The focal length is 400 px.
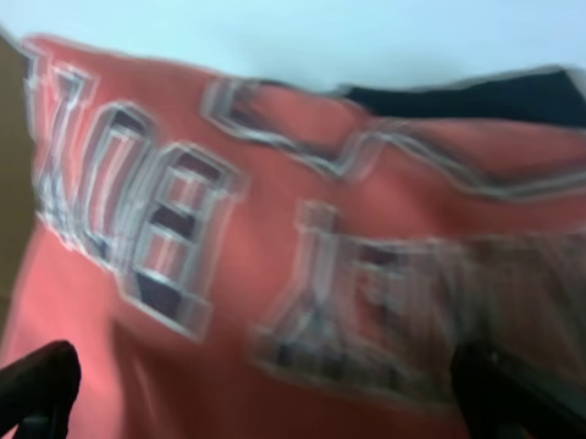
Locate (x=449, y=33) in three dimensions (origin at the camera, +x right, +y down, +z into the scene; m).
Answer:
(0.097, -0.115, 0.250)

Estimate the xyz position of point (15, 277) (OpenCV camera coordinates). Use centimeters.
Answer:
(-26.5, 5.5, 35.9)

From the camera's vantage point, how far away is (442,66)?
27.1cm

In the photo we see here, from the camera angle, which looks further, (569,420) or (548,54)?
(548,54)

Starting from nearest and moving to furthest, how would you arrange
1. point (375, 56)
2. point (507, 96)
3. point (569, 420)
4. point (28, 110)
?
point (569, 420), point (507, 96), point (375, 56), point (28, 110)

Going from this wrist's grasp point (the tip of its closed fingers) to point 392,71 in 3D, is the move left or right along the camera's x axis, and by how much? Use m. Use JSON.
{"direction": "right", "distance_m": 0.077}

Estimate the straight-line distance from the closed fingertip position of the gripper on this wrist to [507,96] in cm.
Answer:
21.9

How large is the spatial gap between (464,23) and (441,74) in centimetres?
3.9

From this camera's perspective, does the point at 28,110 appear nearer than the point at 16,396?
No

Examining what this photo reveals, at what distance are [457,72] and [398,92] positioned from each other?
0.04 meters

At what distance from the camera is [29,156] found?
36.9cm

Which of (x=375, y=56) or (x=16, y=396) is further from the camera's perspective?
(x=375, y=56)

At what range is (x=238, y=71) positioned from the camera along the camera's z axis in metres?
0.33

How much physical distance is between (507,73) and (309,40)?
132mm

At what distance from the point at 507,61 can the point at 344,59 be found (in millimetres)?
104

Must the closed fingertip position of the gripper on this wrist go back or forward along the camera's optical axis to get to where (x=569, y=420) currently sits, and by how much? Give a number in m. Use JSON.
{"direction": "back", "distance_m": 0.031}

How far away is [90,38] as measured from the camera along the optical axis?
0.34 m

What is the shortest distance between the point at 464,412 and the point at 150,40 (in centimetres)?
34.1

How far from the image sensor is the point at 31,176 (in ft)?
1.22

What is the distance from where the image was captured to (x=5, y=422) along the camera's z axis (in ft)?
0.22

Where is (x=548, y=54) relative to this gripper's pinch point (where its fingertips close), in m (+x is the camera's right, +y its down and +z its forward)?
(0.160, -0.133, 0.151)

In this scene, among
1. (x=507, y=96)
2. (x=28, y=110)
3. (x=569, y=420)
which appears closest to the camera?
(x=569, y=420)

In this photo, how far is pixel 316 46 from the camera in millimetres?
286

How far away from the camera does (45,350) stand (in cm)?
8.1

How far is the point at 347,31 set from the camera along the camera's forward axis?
26.8cm

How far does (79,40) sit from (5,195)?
6.26 inches

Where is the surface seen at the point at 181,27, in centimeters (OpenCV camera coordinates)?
(-8.7, -15.0, 30.3)
